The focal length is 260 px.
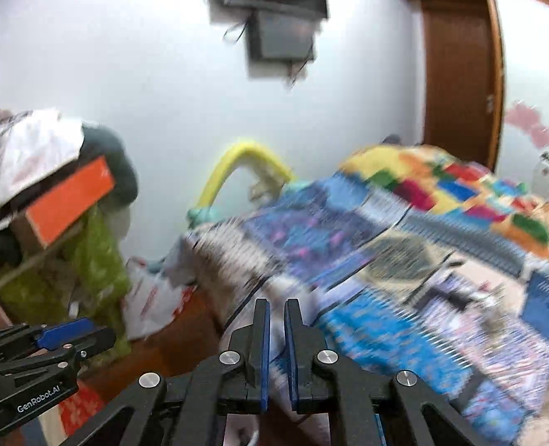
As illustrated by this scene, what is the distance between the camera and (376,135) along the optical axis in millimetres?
2009

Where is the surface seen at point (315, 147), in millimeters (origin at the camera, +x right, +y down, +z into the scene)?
(265, -490, 1594)

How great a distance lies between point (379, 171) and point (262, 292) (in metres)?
0.620

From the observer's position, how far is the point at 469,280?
396 mm

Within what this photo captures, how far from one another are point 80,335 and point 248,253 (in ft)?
1.202

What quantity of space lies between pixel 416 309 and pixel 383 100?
6.849ft

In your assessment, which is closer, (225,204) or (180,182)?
(180,182)

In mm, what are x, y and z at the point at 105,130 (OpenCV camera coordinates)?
(-520, -301, 633)

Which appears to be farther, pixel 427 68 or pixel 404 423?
pixel 427 68

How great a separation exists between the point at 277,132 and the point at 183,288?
0.939 meters

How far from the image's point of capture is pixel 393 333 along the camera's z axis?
334 millimetres

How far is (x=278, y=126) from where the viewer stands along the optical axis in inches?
53.01

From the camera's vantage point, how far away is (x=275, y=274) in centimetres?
43.4

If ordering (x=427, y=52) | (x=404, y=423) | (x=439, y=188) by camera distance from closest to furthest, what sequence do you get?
(x=404, y=423) → (x=439, y=188) → (x=427, y=52)

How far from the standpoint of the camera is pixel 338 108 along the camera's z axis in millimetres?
1598

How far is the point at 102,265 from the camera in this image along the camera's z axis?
1.875 feet

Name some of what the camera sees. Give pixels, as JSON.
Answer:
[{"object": "bin", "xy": [244, 439]}, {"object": "brown door", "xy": [462, 66]}]

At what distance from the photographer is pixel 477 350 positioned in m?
0.267
